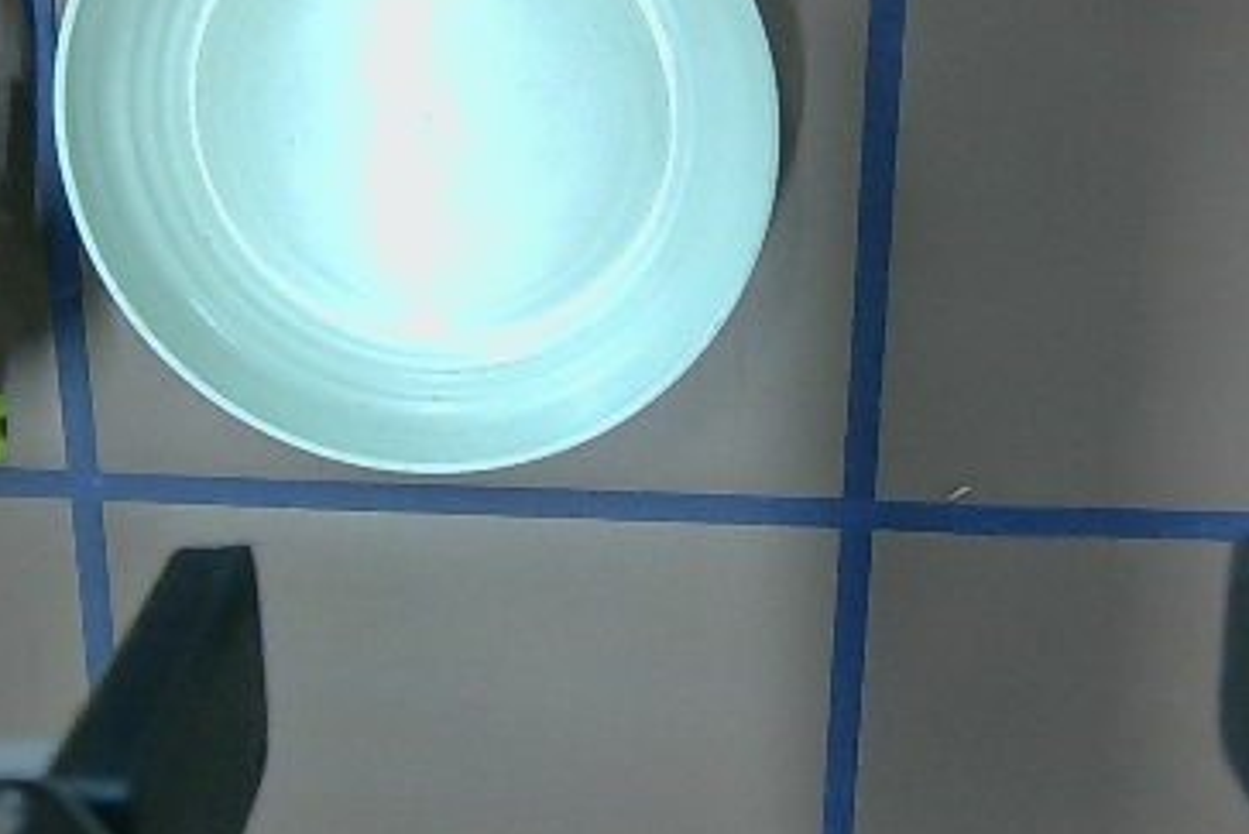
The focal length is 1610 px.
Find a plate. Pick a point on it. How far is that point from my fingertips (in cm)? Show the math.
Where the fingertips would meet: at (740, 573), depth ≈ 15.9 cm
Plate: at (416, 101), depth ≈ 45.0 cm
Forward = object depth − fingertip depth = 45.0 − 15.9 = 29.1 cm
Right of the fingertips ≈ -7.0 cm
Down from the fingertips ≈ -6.2 cm
Distance = √(forward² + right² + down²) = √(29.1² + (-7.0)² + (-6.2)²) = 30.6 cm
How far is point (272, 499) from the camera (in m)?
0.497
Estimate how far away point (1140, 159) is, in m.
0.449
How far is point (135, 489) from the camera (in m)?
0.499
